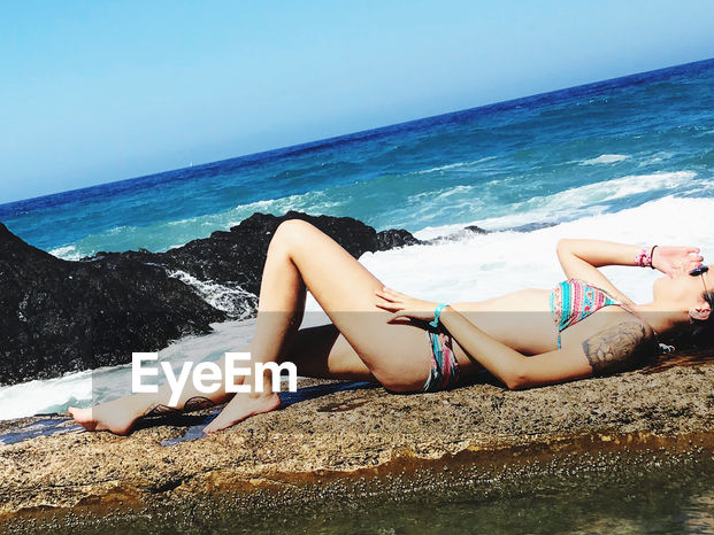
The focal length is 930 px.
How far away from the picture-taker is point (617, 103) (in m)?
36.6

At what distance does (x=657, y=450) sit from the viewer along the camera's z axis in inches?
135

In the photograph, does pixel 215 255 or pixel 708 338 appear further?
pixel 215 255

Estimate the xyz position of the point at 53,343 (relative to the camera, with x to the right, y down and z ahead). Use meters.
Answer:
(-2.44, 0.61, 7.39)

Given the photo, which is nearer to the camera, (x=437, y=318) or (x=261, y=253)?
(x=437, y=318)

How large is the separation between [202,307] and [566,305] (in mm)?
5556

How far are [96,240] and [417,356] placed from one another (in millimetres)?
24888

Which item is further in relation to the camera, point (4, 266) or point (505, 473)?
point (4, 266)

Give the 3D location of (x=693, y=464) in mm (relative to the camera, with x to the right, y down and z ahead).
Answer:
(1208, 712, 3360)

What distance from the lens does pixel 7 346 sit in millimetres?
7140

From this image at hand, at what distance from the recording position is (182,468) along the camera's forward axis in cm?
363

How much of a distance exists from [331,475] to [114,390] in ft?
12.1

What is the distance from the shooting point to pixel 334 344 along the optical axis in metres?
4.43

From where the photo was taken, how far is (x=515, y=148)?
1151 inches

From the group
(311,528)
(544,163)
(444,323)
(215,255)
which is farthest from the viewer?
(544,163)

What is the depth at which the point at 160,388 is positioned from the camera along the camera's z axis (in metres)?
4.35

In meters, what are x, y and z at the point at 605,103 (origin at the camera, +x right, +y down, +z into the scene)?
(9.84, -6.41, 38.70)

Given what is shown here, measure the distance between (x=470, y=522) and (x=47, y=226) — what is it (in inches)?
1482

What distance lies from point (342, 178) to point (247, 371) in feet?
90.5

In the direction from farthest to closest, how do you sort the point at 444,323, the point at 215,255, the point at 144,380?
the point at 215,255
the point at 144,380
the point at 444,323

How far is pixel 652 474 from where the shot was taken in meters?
3.33

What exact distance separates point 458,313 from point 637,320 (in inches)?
28.7

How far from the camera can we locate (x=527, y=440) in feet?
11.5
